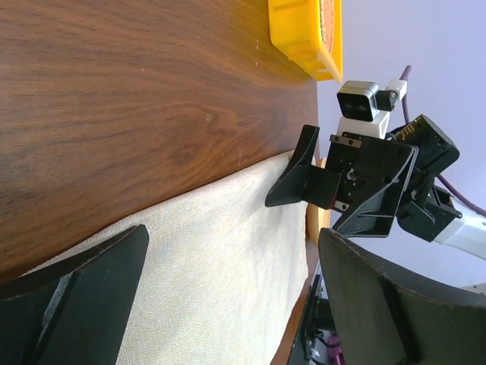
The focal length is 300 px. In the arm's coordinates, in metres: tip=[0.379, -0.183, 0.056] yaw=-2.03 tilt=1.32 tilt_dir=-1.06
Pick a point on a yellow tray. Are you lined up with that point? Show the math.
Yellow tray: pixel (296, 33)
Spot straight below the gripper: (158, 230)
Error right in the image ~ 0.191 m
Error up in the image ~ 0.220 m
Image right, in the arm's axes = (cos(yaw), sin(yaw)) = (cos(-2.03), sin(-2.03)) = (-0.443, -0.896)
Image up, in the arm's axes = (-sin(yaw), cos(yaw)) = (0.896, -0.443)
Move = error right * image right + error up * image up = 0.191 * (-0.443, -0.896) + 0.220 * (0.896, -0.443) = (0.113, -0.269) m
Target = tip + move = (0.379, -0.183) + (0.113, -0.269) = (0.492, -0.452) m
Length of the move = sqrt(0.113**2 + (-0.269)**2) = 0.292 m
Lined up (within 0.02 m)? 0.292 >= 0.02, so no
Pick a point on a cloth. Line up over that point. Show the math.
Cloth: pixel (223, 277)
Spot straight below the gripper: (158, 230)
Error right in the image ~ 0.086 m
Error up in the image ~ -0.042 m
Image right, in the arm's axes = (cos(yaw), sin(yaw)) = (cos(-2.03), sin(-2.03)) = (-0.443, -0.896)
Image up, in the arm's axes = (-sin(yaw), cos(yaw)) = (0.896, -0.443)
Move = error right * image right + error up * image up = 0.086 * (-0.443, -0.896) + (-0.042) * (0.896, -0.443) = (-0.076, -0.058) m
Target = tip + move = (0.379, -0.183) + (-0.076, -0.058) = (0.303, -0.241) m
Length of the move = sqrt((-0.076)**2 + (-0.058)**2) = 0.096 m
Lined up already (within 0.02 m)? 0.096 >= 0.02, so no
